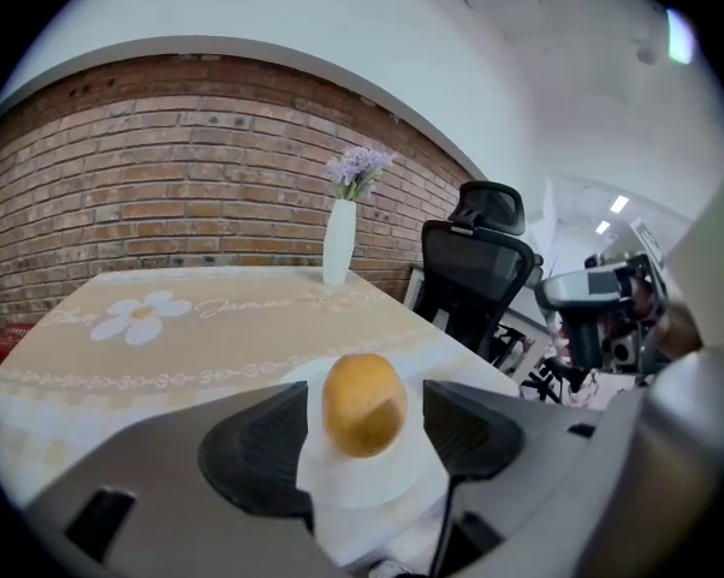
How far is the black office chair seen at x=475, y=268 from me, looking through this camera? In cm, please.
The camera is 61.6 centimeters from the black office chair seen at x=475, y=268.
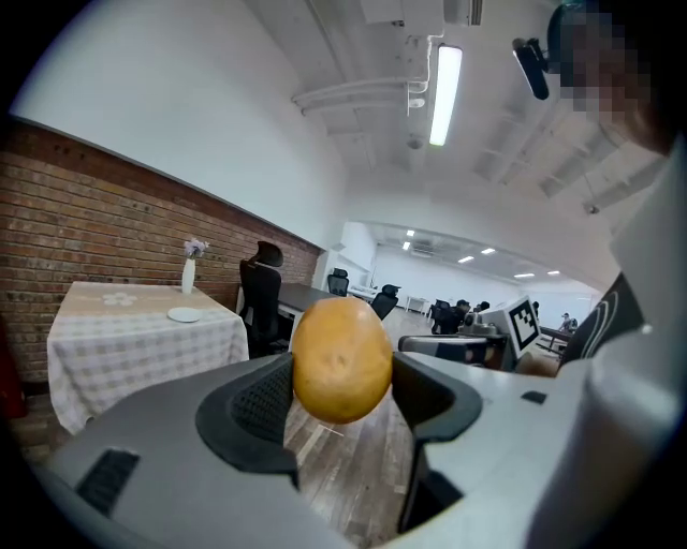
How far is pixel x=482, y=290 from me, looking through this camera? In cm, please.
The camera is 473.0 centimeters from pixel x=482, y=290.
